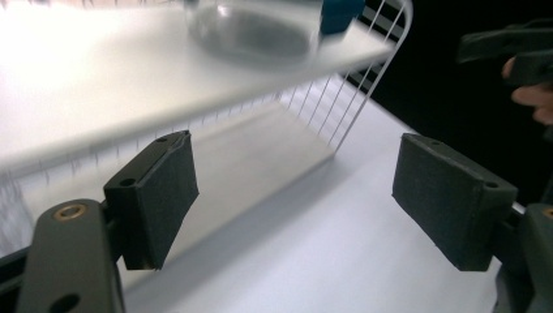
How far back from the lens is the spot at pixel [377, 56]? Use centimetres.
The spot at pixel [377, 56] sits about 34.0 cm away.

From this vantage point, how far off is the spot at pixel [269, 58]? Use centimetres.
The camera is 25.7 cm from the spot at pixel [269, 58].

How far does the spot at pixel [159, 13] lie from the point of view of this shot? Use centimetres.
27.6 cm or so.

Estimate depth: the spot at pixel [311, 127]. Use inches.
Approximately 19.2 in.

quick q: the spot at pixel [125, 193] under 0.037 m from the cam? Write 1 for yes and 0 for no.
0

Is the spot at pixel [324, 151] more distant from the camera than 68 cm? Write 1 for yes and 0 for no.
0

